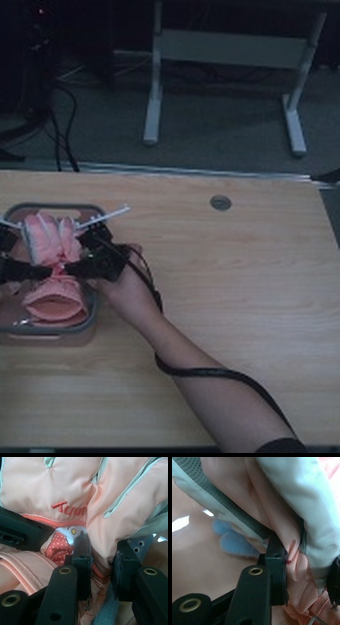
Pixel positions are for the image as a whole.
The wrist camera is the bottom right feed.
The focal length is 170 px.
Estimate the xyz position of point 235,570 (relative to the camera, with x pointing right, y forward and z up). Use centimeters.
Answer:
(-1.8, 16.5, -2.7)

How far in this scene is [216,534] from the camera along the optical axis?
0.556 feet

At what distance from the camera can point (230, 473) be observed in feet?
0.268

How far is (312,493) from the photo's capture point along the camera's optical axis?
5.9cm

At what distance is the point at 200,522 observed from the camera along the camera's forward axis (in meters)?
0.170

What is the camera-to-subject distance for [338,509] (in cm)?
6.5

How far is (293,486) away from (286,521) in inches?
0.83

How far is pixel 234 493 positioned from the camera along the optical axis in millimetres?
85

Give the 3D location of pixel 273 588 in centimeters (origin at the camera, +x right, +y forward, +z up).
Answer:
(0.8, 8.2, -2.3)

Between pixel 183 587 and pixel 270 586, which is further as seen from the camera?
pixel 183 587

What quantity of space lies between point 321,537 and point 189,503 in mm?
140

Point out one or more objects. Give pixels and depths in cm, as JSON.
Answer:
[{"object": "glove", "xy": [319, 492], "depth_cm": 5.9}]

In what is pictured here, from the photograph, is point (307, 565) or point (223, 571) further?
point (223, 571)

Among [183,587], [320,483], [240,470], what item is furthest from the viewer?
[183,587]

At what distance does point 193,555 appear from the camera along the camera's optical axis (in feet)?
0.531

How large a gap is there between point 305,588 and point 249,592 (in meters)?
0.038

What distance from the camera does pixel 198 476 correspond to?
3.57 inches

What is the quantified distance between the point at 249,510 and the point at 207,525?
9.2 centimetres
